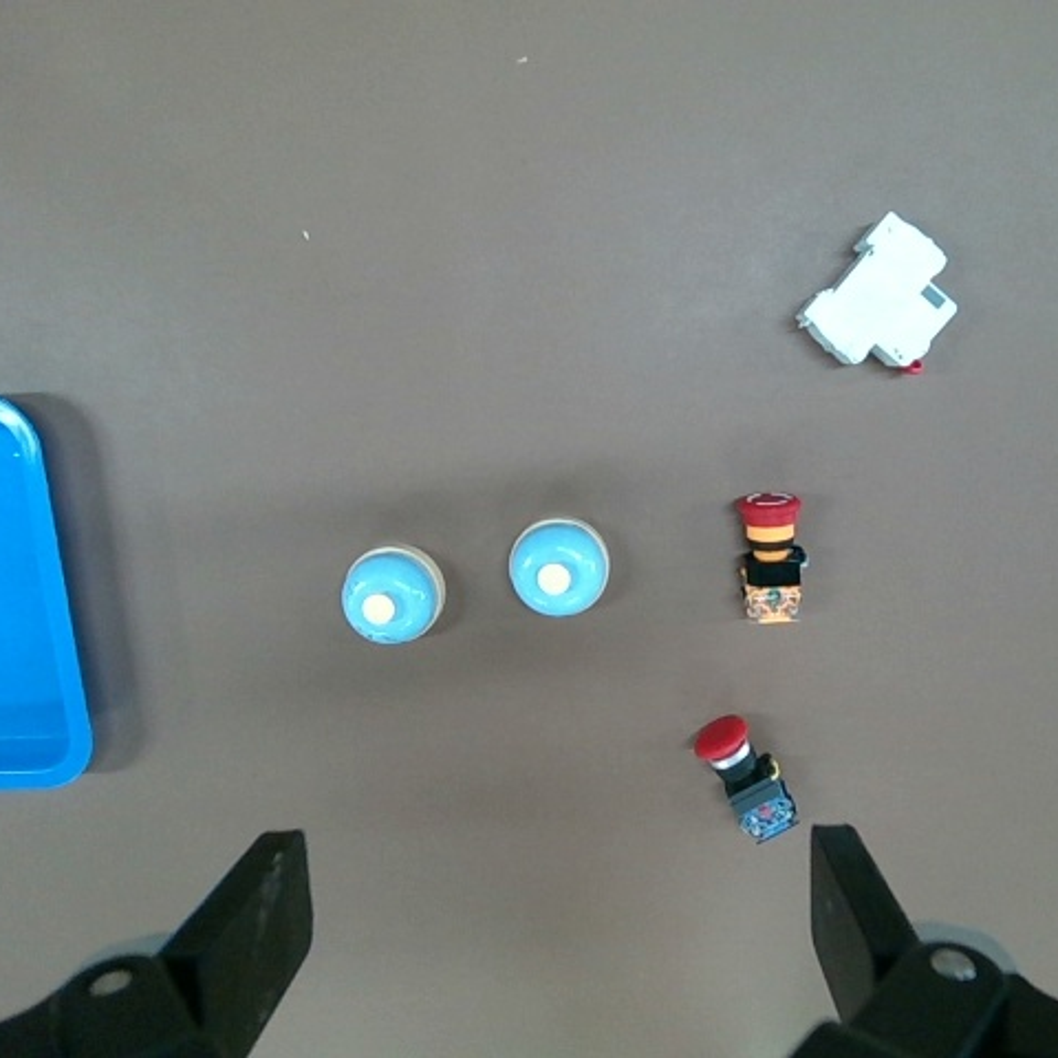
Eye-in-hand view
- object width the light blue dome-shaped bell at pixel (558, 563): 5.9 centimetres.
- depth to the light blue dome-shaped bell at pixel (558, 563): 51.3 centimetres.
